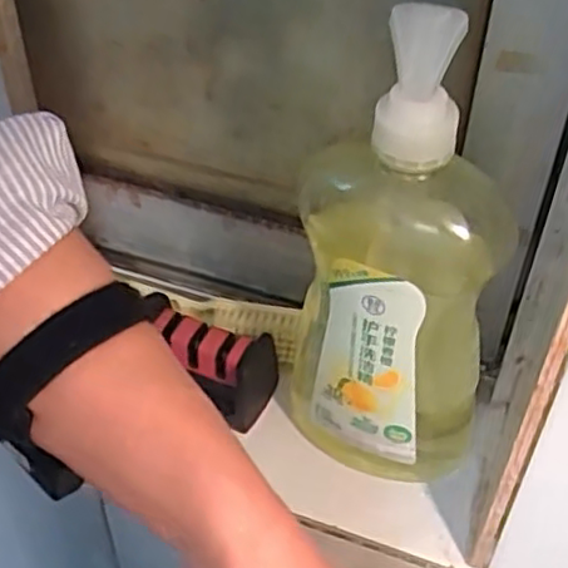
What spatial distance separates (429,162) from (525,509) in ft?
0.59

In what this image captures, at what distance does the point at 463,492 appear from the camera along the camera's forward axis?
0.47 m

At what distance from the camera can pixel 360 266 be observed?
364 millimetres

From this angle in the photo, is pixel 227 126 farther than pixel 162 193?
No

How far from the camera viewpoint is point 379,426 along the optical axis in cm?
43.6

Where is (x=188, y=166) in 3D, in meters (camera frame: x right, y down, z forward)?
(-0.064, -0.080, 0.536)

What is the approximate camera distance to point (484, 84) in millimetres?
413

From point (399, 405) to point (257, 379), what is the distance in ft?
0.35

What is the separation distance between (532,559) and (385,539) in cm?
8.4

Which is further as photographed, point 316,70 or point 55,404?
point 316,70

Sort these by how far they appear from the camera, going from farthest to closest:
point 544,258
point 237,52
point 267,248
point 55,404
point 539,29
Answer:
point 267,248, point 237,52, point 544,258, point 539,29, point 55,404

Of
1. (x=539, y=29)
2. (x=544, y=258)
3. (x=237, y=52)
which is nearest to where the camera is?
(x=539, y=29)

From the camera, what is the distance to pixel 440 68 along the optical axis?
1.024 ft

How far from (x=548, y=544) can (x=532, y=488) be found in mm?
46

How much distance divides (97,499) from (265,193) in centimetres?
24.2

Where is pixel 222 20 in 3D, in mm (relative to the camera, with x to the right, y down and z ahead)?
(-35, -150, 454)

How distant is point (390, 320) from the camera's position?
37.6 cm

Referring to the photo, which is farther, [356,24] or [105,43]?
[105,43]

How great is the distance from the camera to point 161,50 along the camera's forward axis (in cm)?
48.6

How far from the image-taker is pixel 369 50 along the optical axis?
17.28 inches

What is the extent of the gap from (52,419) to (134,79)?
10.35 inches

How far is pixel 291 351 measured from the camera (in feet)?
1.68

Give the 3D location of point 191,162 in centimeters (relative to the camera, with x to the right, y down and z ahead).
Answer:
(-6.2, -8.2, 53.4)
